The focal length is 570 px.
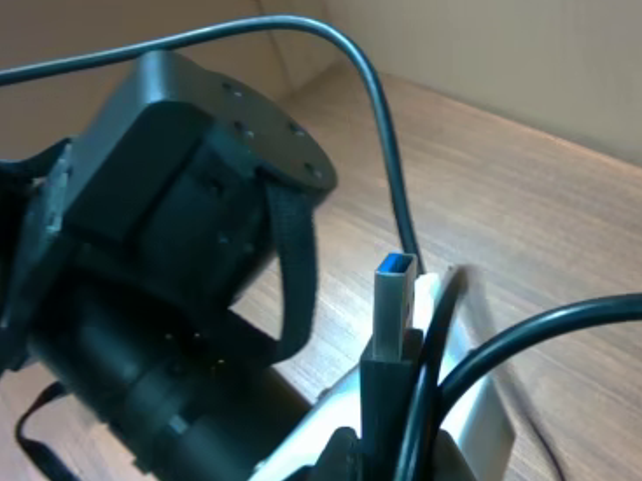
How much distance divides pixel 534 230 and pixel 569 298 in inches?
4.15

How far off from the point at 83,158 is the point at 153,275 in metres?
0.04

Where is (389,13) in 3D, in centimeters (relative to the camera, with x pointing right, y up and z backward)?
(10.5, 34.4, -85.6)

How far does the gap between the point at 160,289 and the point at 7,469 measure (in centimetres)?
57.5

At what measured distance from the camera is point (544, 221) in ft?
2.07

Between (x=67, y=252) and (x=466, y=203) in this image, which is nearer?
(x=67, y=252)

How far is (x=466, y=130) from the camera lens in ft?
2.60

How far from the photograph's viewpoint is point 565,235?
607 millimetres

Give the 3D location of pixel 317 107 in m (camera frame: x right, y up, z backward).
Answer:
(-0.003, 0.222, -0.960)

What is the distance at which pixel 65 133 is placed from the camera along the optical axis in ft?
2.79

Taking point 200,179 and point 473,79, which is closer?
point 200,179

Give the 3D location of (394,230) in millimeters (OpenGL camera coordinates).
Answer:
(93, 13, -703)

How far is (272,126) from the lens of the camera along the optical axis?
0.19 metres

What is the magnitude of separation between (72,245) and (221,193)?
4.8 cm

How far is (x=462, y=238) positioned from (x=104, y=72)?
1.806 ft

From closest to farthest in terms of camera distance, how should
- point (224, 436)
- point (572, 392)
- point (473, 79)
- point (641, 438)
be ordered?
point (224, 436)
point (641, 438)
point (572, 392)
point (473, 79)

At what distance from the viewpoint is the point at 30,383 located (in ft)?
2.37

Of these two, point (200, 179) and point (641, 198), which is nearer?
point (200, 179)

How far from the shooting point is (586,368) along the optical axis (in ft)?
1.62

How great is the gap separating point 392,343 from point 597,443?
0.45 m

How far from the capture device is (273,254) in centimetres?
19.2

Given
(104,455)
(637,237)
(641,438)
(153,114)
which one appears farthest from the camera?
(104,455)

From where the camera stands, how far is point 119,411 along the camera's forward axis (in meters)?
0.20
